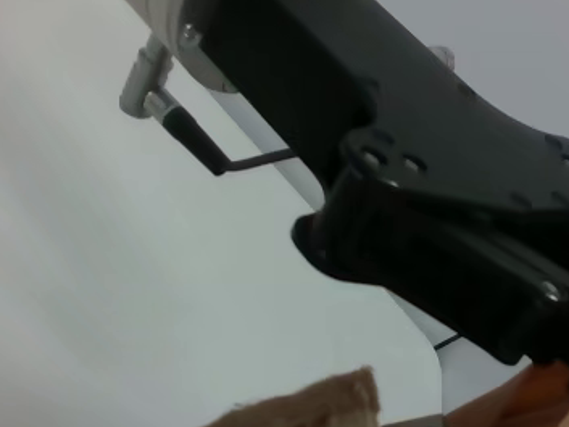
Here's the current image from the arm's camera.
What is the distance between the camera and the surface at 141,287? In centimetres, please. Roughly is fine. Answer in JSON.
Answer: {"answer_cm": 51}
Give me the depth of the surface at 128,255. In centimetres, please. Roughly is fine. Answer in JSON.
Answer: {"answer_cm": 52}
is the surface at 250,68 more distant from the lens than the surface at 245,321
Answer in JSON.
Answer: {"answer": false}
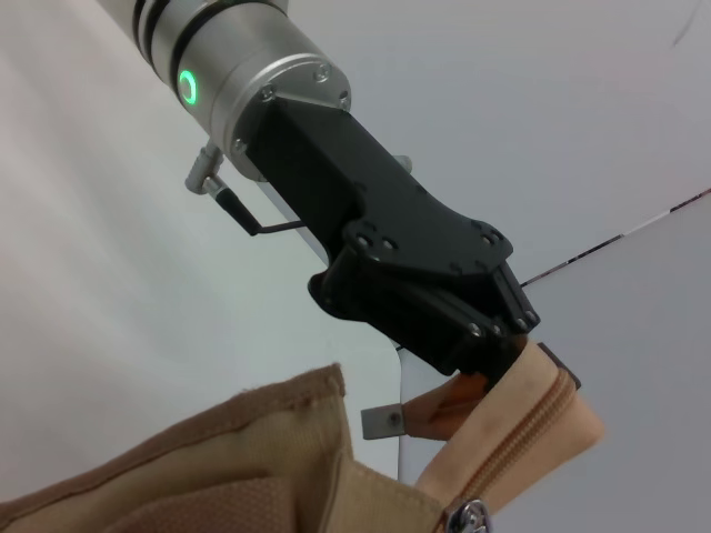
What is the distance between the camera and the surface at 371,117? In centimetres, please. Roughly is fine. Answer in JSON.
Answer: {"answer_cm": 67}
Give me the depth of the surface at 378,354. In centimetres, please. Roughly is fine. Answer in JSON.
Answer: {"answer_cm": 73}
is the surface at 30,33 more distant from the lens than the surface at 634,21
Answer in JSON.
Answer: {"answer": false}
